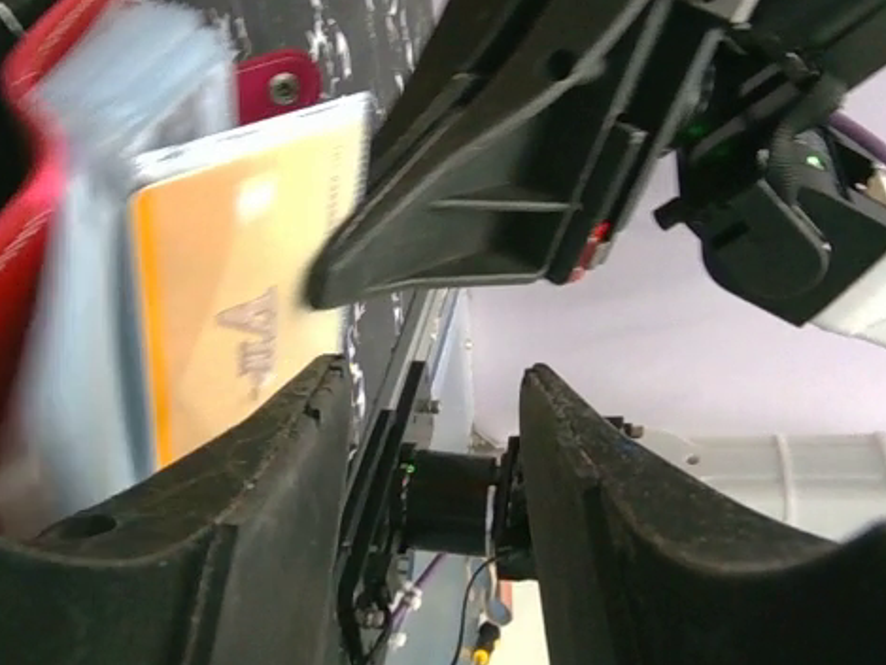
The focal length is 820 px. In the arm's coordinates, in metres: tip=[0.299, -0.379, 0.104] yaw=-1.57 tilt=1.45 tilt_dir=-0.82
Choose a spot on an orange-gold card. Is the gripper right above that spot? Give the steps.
Orange-gold card: pixel (233, 223)
Going straight down, the gripper lands at: (168, 365)
Gap right in the image ≈ 0.005 m
Gap up in the image ≈ 0.028 m
Image right, in the arm's axes = (cos(yaw), sin(yaw)) = (cos(-1.57), sin(-1.57)) = (0.001, -1.000)
Image up, in the arm's axes = (-sin(yaw), cos(yaw)) = (1.000, 0.001)
Move = gap right × image right + gap up × image up = 0.005 × (0.001, -1.000) + 0.028 × (1.000, 0.001) = (0.028, -0.005) m
New position = tip + move = (0.299, -0.379) + (0.028, -0.005) = (0.327, -0.384) m
Distance to move = √(0.028² + (-0.005)²) = 0.028 m
Lined up (within 0.02 m)? 0.028 ≥ 0.02, so no
